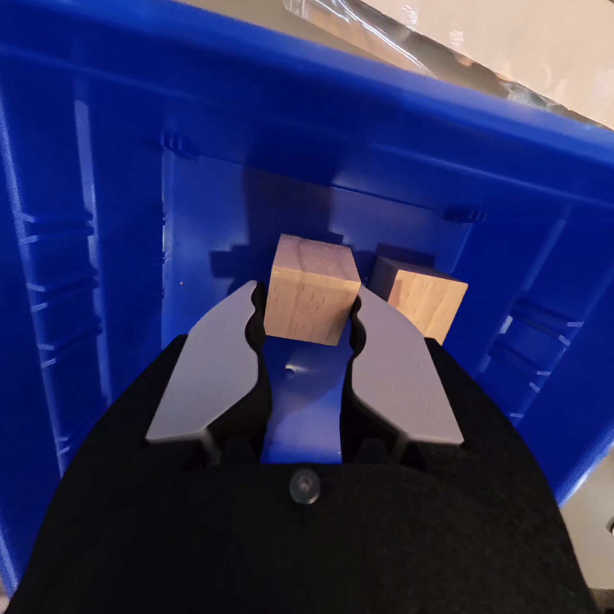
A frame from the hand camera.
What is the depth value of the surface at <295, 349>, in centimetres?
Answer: It's 18.7 cm away.
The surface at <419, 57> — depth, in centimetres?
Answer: About 13.1 cm from the camera.
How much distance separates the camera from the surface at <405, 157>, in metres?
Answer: 0.081 m, roughly.
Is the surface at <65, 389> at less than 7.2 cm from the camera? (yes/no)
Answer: no
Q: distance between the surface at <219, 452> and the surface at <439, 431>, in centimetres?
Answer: About 5.4 cm, straight-line.
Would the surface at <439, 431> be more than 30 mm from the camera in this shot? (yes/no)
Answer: yes
